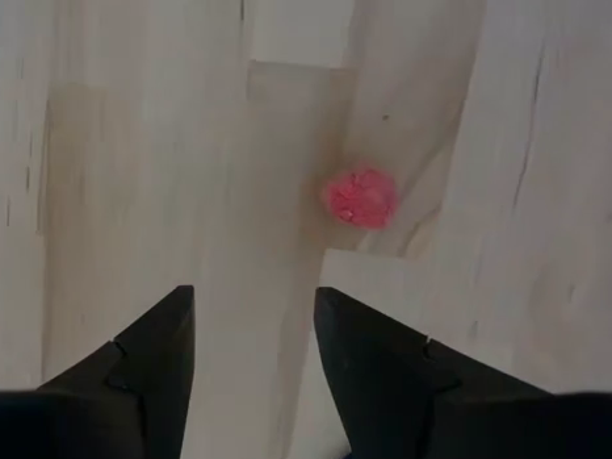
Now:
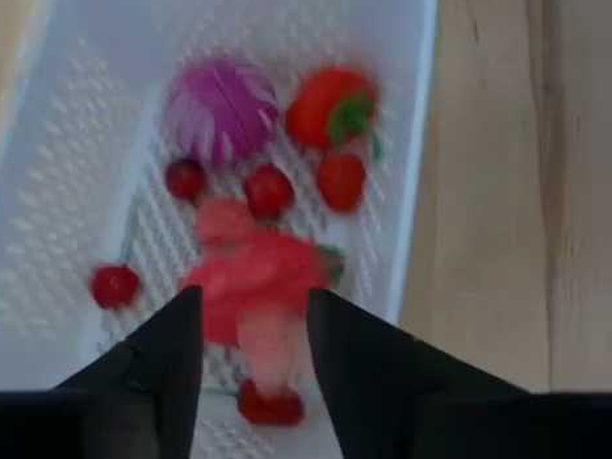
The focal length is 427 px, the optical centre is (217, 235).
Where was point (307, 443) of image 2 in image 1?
out of view
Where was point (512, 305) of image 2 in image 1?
out of view
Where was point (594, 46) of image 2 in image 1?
out of view
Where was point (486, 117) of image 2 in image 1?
out of view
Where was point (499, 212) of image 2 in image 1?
out of view
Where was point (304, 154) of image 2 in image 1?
out of view
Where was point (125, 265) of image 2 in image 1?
out of view
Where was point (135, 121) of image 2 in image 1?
out of view
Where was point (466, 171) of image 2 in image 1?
out of view
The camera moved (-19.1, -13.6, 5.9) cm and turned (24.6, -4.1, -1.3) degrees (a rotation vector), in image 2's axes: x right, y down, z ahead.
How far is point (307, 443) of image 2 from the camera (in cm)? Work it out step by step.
In image 1: out of view, so can't triangulate
Depth by eye ≈ 19.3 cm
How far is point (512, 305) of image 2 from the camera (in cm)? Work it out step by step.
In image 1: out of view, so can't triangulate
Depth by eye ≈ 18.9 cm
